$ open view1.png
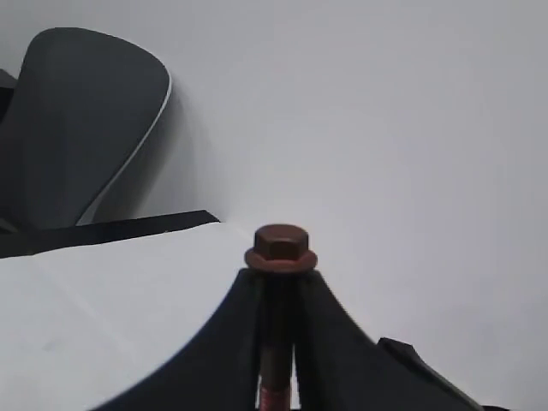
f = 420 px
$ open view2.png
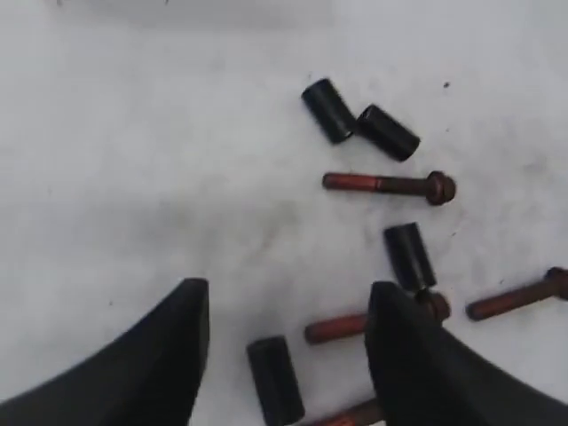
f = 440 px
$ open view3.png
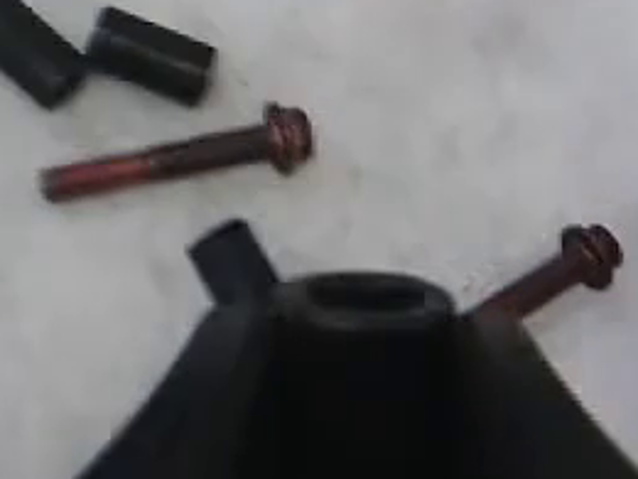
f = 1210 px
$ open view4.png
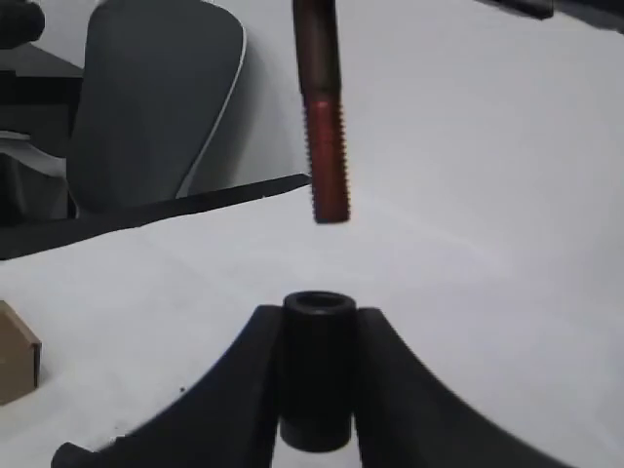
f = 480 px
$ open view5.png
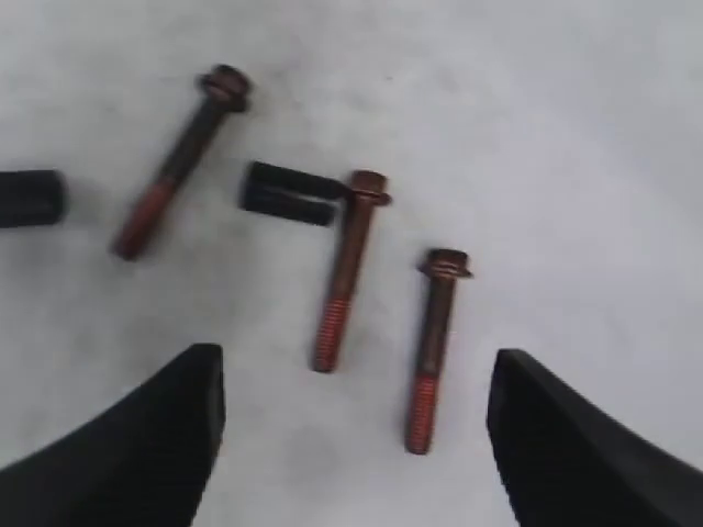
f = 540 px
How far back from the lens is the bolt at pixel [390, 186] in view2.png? 23.7 cm
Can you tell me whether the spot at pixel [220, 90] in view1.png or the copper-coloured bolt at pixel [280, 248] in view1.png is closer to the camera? the copper-coloured bolt at pixel [280, 248] in view1.png
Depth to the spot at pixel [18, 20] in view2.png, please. 20.6 cm
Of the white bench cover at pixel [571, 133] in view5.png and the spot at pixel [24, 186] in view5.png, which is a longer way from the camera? the white bench cover at pixel [571, 133] in view5.png
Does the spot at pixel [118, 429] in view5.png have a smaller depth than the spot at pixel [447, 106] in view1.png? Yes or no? yes
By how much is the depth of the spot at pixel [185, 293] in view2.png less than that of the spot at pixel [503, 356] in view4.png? 39.9 cm
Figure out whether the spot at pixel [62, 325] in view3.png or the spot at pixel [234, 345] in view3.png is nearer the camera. the spot at pixel [234, 345] in view3.png
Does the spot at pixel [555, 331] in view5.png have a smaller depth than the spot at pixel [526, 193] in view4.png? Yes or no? yes
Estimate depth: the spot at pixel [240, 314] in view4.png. 48.6 cm
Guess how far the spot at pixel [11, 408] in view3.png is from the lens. 30.7 cm
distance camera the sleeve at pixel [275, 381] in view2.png 18.7 cm
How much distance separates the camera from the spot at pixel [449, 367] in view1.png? 64.7 cm
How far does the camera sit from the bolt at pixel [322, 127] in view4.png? 10.0 cm
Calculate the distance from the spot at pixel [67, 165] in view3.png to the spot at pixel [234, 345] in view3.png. 22.5 cm
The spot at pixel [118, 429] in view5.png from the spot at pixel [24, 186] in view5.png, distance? 12.0 cm
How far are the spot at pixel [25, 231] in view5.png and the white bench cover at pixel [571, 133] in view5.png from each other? 21.6 cm
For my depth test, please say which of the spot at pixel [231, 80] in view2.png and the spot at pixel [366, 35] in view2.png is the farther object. the spot at pixel [366, 35] in view2.png
